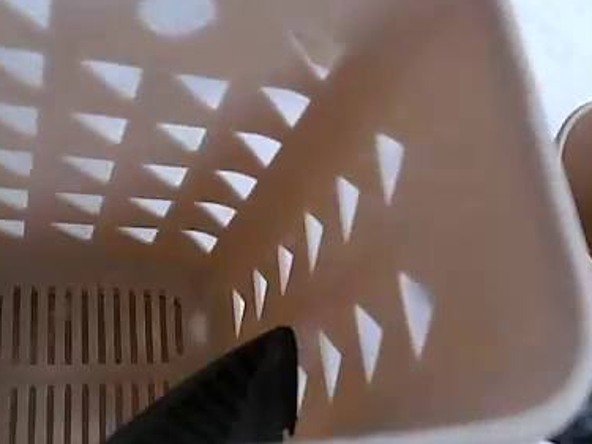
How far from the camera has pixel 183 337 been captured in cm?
23.0

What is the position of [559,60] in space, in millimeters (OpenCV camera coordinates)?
(137, -84, 371)

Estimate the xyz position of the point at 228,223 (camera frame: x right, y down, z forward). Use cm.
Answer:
(-2.0, 0.0, 20.9)

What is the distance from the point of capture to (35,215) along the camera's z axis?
0.205m

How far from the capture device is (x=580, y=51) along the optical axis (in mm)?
381

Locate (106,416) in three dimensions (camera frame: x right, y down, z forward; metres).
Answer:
(-0.056, 0.057, 0.213)

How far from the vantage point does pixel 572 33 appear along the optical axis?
383 millimetres

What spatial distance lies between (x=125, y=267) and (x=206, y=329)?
0.105ft

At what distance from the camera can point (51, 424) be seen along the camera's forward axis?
20.7 centimetres

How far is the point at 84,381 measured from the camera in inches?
8.43

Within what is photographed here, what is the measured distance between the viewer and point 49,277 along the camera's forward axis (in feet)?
0.722

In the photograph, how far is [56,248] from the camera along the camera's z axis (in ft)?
0.709

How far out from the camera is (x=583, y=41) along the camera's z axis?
1.263 feet
